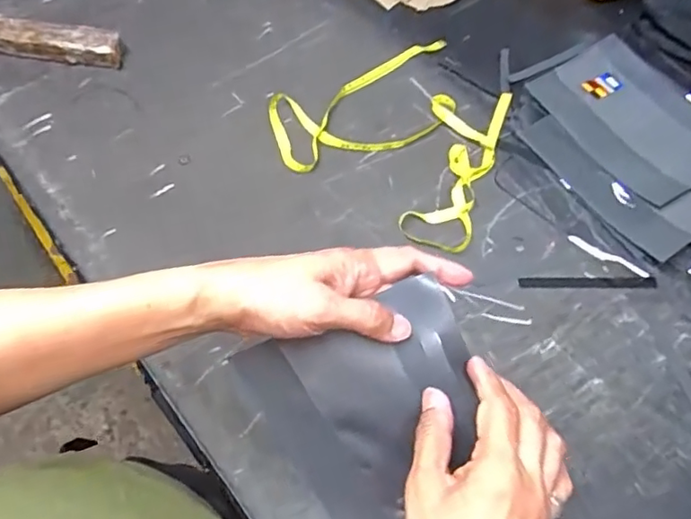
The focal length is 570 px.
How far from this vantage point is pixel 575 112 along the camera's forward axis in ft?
2.295

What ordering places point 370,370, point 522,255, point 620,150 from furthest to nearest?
1. point 620,150
2. point 522,255
3. point 370,370

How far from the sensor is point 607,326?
57.5 cm

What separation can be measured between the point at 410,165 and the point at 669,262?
0.981 feet

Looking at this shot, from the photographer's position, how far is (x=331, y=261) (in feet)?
1.196

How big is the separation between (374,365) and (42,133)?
1.738 feet

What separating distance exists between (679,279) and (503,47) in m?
0.396

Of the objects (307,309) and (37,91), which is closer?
(307,309)

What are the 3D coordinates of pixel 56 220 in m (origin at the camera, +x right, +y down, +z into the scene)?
(-0.308, -0.042, 0.606)

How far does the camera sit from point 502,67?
0.771m

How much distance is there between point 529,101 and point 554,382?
36.4 cm

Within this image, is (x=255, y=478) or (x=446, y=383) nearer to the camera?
(x=446, y=383)

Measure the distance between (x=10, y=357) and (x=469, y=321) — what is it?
1.316 ft

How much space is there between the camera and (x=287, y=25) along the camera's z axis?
78.6 cm

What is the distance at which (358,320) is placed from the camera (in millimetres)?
355

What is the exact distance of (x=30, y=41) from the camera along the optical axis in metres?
0.720

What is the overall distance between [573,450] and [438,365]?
0.709 ft

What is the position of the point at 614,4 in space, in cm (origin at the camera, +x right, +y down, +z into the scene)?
(40.0, -37.9, 84.5)

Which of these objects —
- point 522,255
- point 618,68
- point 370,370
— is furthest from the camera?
point 618,68

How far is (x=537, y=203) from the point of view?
2.122 feet

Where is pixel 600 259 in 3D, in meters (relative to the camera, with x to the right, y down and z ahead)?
(0.273, 0.000, 0.607)

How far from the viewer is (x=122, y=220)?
62.2cm

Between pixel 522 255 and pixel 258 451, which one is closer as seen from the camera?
pixel 258 451
